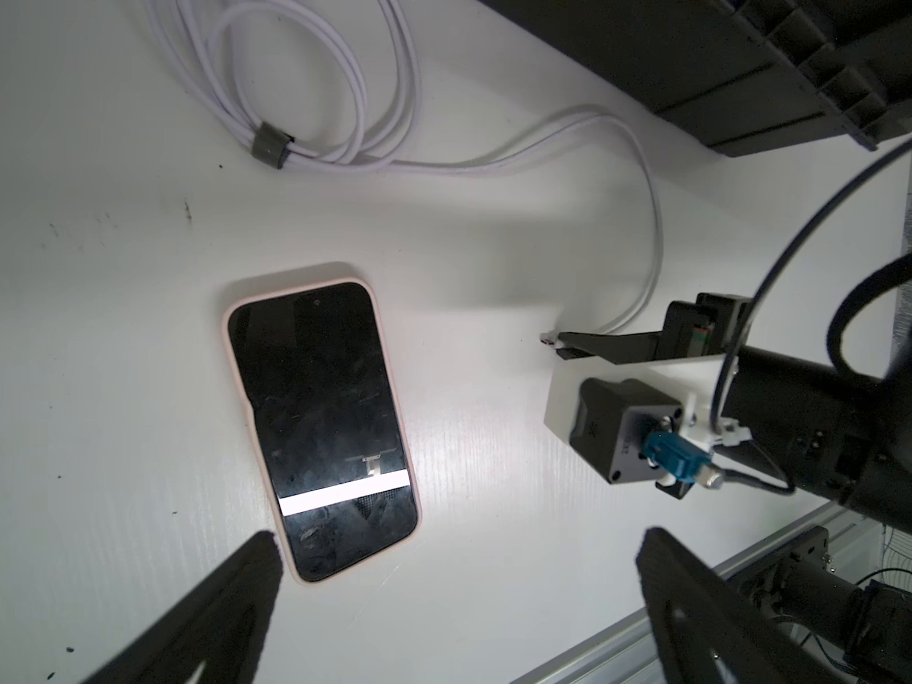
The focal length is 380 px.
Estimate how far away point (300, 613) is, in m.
0.21
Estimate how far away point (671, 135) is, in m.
0.30
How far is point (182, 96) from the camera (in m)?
0.17
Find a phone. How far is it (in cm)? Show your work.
Location: (322, 426)
Edges: (293, 293), (357, 562)
Span in the image = √((357 - 293)² + (562 - 293)²) = 277 px
Actual span ≈ 14.5 cm
Depth = focal length · actual span / span in the image = 380 · 14.5 / 277 = 19.9 cm
